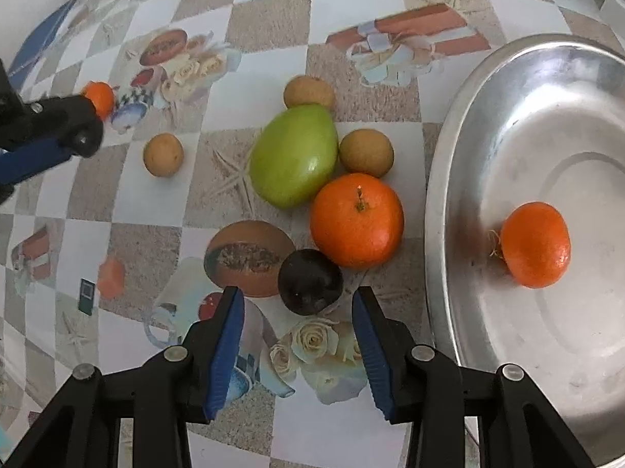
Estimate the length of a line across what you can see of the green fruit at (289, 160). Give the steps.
Actual size ≈ 4.9 cm
Endpoints: (259, 194), (331, 117)
Size in pixels = √((331 − 259)² + (194 − 117)²) = 105 px
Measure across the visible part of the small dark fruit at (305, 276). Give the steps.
Actual size ≈ 2.8 cm
Endpoints: (290, 253), (326, 307)
Size in pixels = √((326 − 290)² + (307 − 253)²) = 65 px
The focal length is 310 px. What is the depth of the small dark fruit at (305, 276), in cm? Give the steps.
Distance = focal length × actual size ÷ size in pixels = 310 × 2.8 ÷ 65 = 13.4 cm
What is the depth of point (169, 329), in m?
0.163
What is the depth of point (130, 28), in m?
0.254
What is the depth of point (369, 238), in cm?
11.6
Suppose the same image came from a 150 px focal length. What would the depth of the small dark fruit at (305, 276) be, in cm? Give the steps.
Distance = focal length × actual size ÷ size in pixels = 150 × 2.8 ÷ 65 = 6.5 cm
